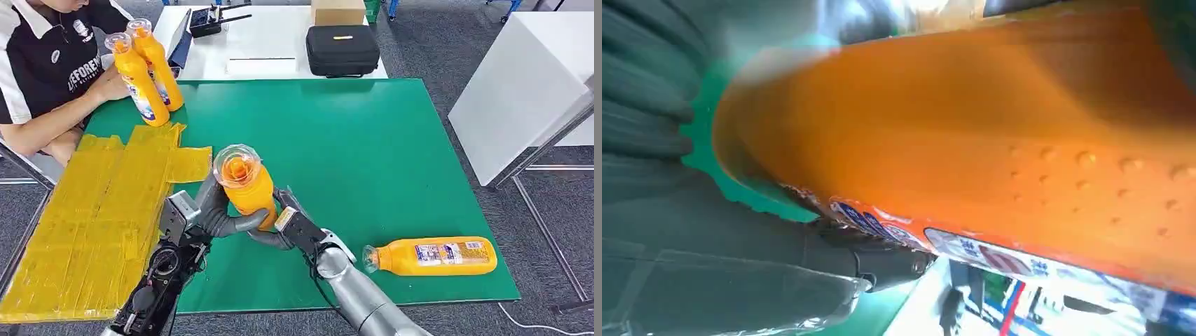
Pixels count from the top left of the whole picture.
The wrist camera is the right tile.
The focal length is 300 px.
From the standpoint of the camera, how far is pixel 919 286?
788 millimetres

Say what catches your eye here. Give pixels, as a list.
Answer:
- bottle [994, 132]
